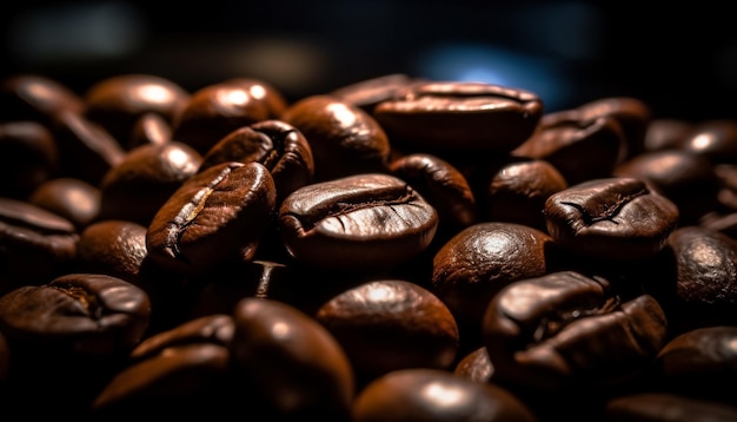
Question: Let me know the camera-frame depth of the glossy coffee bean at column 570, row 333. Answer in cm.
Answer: around 4.8 centimetres

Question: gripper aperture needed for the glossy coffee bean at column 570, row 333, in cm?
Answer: around 0.7 centimetres

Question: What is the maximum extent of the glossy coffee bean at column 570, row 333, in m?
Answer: around 0.011 metres

